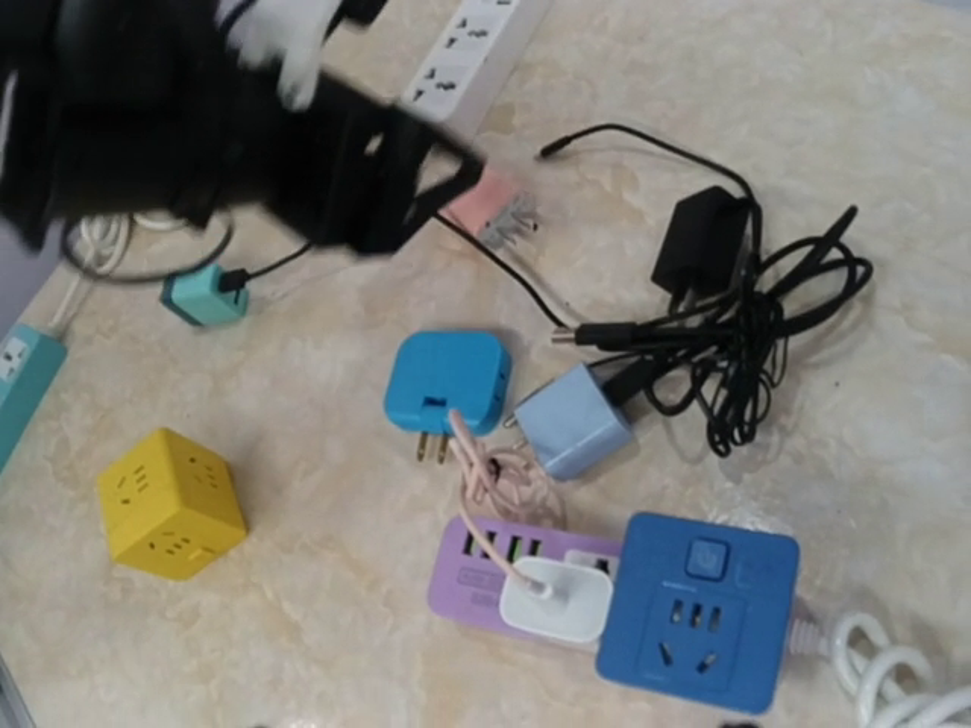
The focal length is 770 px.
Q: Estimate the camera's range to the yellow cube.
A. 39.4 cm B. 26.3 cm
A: A
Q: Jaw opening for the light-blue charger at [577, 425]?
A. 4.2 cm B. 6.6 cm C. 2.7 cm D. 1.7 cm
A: A
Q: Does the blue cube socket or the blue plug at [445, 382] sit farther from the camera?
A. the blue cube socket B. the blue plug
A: B
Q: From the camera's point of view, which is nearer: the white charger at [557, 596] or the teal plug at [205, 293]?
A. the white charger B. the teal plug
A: A
